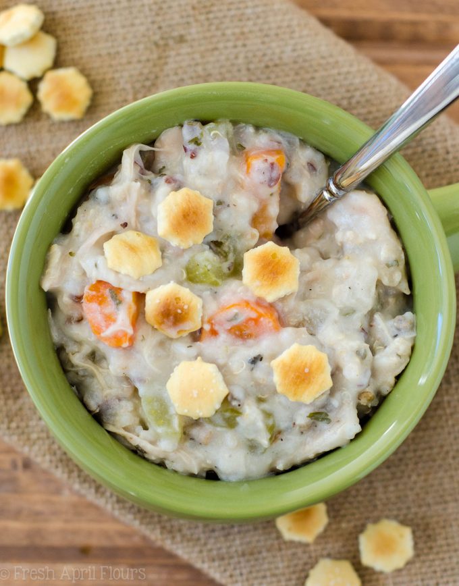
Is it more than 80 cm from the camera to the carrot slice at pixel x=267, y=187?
No
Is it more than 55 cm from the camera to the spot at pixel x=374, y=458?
No
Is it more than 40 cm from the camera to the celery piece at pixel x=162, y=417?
No
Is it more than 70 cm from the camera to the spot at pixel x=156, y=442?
No
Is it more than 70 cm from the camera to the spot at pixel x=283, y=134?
No
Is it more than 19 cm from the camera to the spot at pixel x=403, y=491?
Yes
